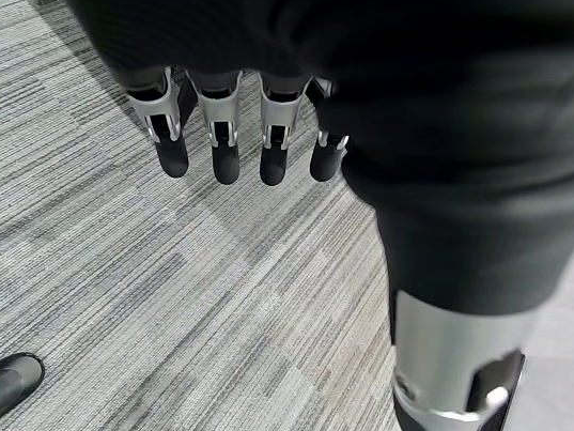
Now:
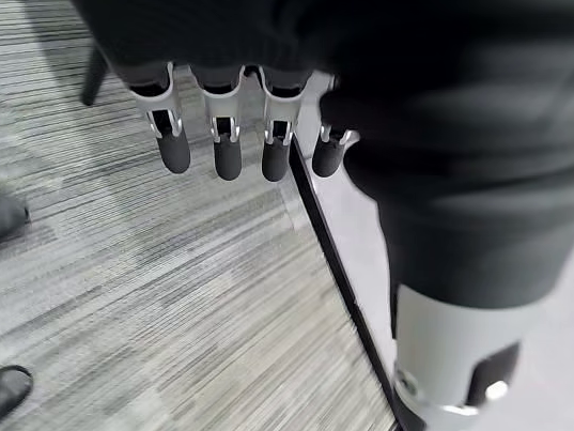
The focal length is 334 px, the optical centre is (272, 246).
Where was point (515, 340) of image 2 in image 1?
on the gripper
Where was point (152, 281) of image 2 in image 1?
[265, 276]
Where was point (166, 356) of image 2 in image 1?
[295, 338]
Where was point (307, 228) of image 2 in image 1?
hidden
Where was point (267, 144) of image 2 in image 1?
on the gripper
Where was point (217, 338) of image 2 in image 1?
[329, 312]
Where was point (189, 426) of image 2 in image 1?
[331, 393]
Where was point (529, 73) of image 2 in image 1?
on the gripper
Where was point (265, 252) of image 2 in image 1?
[344, 227]
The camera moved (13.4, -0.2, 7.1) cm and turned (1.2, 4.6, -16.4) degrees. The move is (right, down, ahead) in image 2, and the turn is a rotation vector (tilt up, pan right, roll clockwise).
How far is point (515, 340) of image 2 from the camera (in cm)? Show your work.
Same point in image 1: it moves with the camera, so can't triangulate
Depth by eye ~ 6.5 cm
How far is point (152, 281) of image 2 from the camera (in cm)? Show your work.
Same point in image 1: (265, 276)
Lens distortion: small
Corrected for the turn = (265, 276) rotated by (-1.2, -4.6, 16.4) degrees = (229, 276)
Shift in x = 229 - 152 = 77 px
Pixels from centre = 229 - 272 = -43 px
Depth = (focal length * move right - pixels from centre * move ahead) / shift = (334 * 13.4 - (-43) * 7.1) / 77 = (4475.6 - (-305.3)) / 77 = 4780.9 / 77 = 62.1 cm
